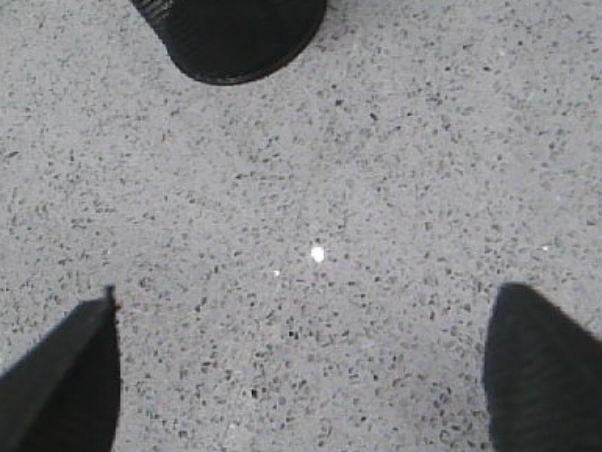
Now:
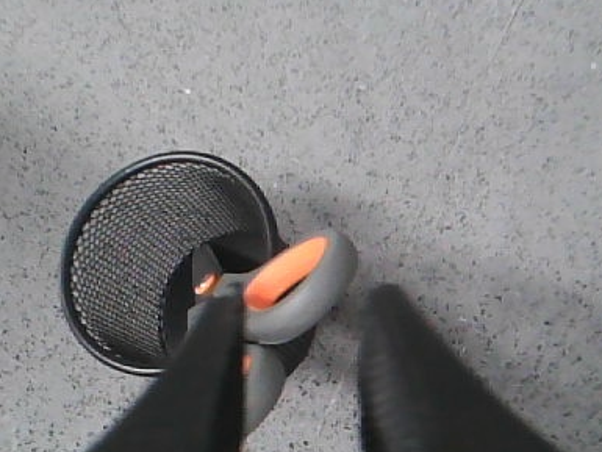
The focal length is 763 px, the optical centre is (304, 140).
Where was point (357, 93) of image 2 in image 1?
out of view
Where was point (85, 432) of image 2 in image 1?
[107, 147]
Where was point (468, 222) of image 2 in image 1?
out of view
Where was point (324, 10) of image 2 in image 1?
out of view
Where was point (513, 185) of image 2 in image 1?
out of view
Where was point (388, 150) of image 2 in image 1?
out of view
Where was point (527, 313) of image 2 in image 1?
out of view
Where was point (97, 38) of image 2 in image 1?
out of view
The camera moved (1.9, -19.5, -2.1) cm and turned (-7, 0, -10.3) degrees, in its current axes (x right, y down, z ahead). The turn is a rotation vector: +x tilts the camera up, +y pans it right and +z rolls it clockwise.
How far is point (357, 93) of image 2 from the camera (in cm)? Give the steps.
In image 1: out of view, so can't triangulate
Depth by eye: about 41.4 cm
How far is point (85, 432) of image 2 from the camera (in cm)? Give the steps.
In image 1: (107, 147)
Lens distortion: small
With the camera's turn undone = (107, 147) rotated by (7, 0, 10.3) degrees = (116, 18)
Parallax in y = 18 - 432 = -414 px
Pixels from centre = 18 - 140 = -122 px
Depth = (focal length * move down - pixels from centre * move ahead) / parallax = (763 * (-19.5) - (-122) * (-2.1)) / (-414) = (-14878.5 - 256.2) / (-414) = -15134.7 / (-414) = 36.6 cm
